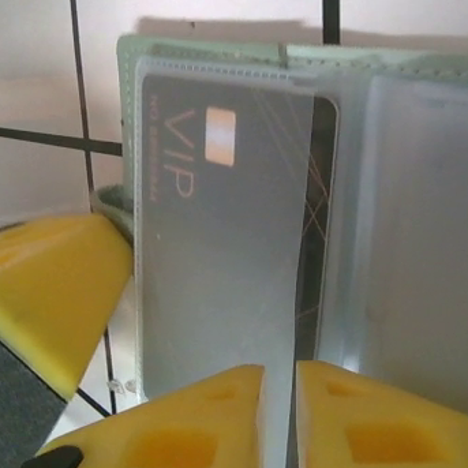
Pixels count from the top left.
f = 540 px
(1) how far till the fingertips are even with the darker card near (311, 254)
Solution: 1.4 cm
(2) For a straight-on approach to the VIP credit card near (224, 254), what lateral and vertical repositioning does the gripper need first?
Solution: left by 1.2 cm, up by 1.0 cm
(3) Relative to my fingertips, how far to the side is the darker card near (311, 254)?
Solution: right by 0.5 cm
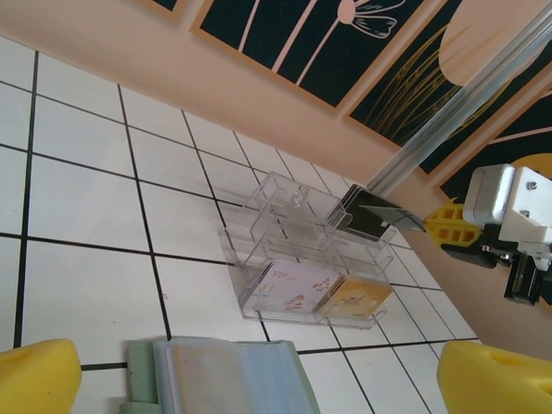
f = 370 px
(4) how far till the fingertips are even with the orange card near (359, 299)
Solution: 26.9 cm
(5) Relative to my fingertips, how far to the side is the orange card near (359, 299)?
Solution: right by 11.8 cm
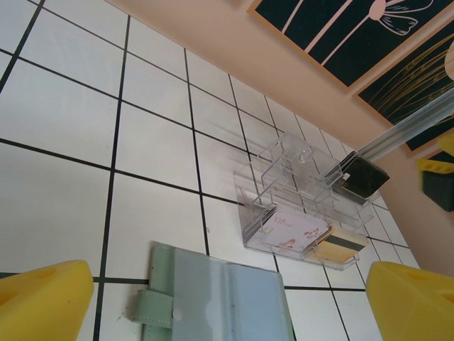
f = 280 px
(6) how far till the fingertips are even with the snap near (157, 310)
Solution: 7.1 cm
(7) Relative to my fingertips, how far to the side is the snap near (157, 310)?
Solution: left by 5.3 cm
